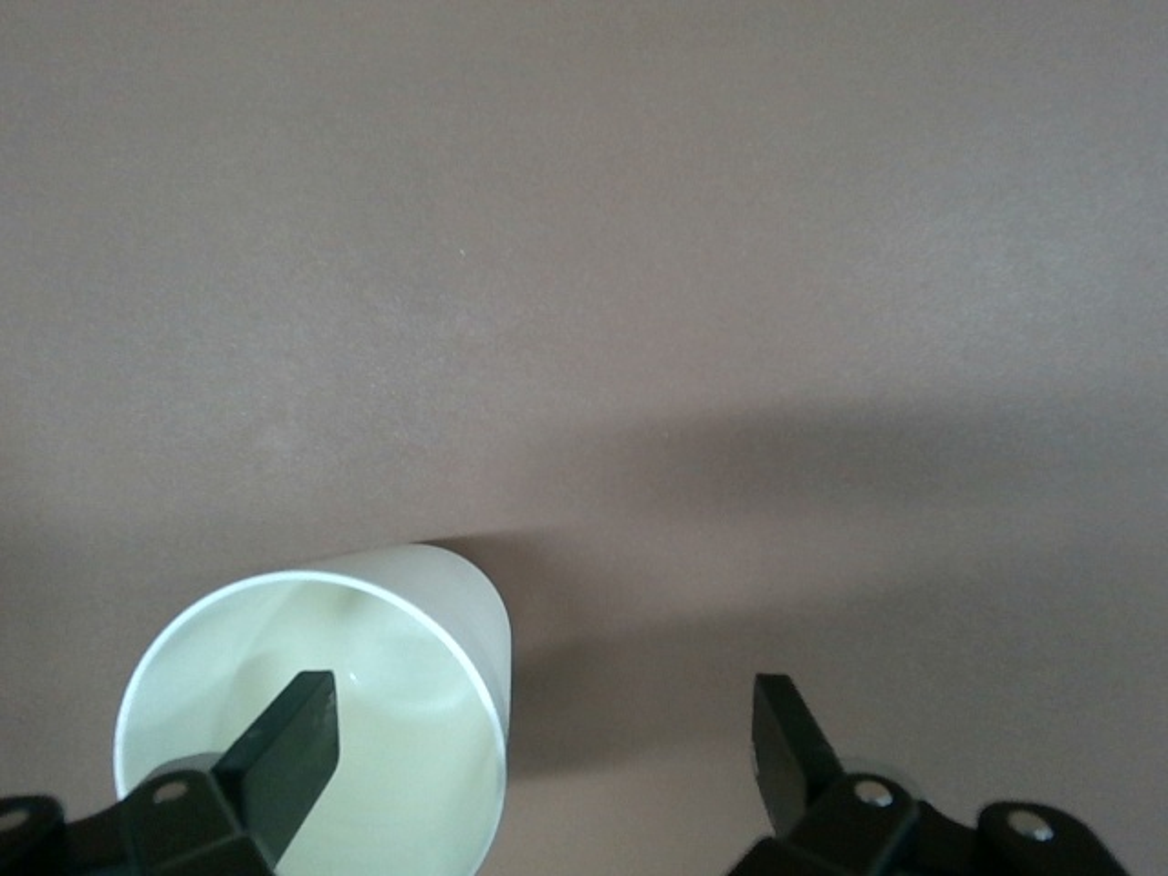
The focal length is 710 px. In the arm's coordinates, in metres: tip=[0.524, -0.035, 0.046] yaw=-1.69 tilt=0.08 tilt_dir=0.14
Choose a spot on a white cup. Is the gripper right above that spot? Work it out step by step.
White cup: pixel (398, 774)
Going straight down, the gripper lands at: (560, 646)
Offset right in the picture: about -0.043 m
Offset up in the picture: about -0.027 m
Picture right, in the arm's axes = (cos(yaw), sin(yaw)) = (cos(-1.69), sin(-1.69)) = (-0.119, -0.993)
Picture up, in the arm's axes = (-sin(yaw), cos(yaw)) = (0.993, -0.119)
Move = offset right * picture right + offset up * picture up = -0.043 * (-0.119, -0.993) + (-0.027) * (0.993, -0.119) = (-0.022, 0.046) m
New position = tip + move = (0.524, -0.035) + (-0.022, 0.046) = (0.502, 0.011) m
Distance to move = sqrt((-0.022)^2 + 0.046^2) = 0.051 m
Lined up (within 0.02 m)? 0.051 >= 0.02, so no
